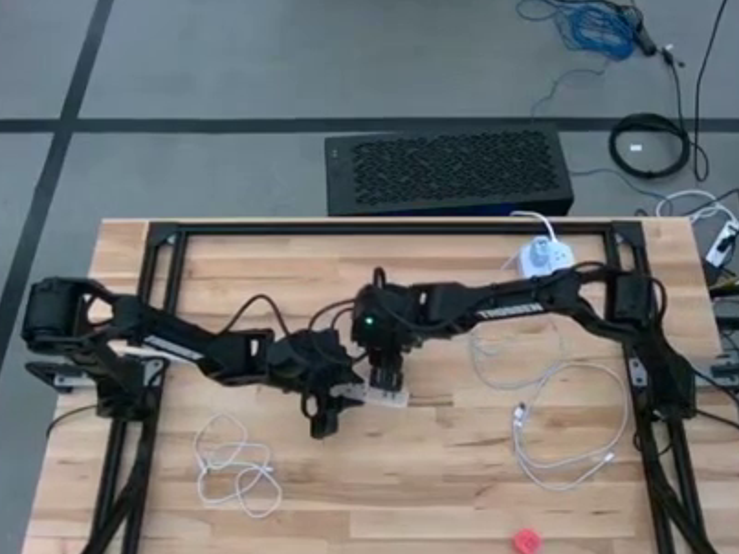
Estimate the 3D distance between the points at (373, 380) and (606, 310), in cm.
38.5
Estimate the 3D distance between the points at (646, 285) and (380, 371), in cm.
42.6
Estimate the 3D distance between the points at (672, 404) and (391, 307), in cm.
46.2
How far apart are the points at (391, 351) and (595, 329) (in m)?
0.359
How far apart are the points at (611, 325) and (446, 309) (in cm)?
22.0
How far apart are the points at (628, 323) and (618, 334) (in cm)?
1.9
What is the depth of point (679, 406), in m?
0.905
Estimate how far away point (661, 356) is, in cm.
81.4
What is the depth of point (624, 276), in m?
0.738
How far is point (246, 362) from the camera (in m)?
0.859
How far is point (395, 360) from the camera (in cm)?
99.2
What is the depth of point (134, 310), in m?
0.715
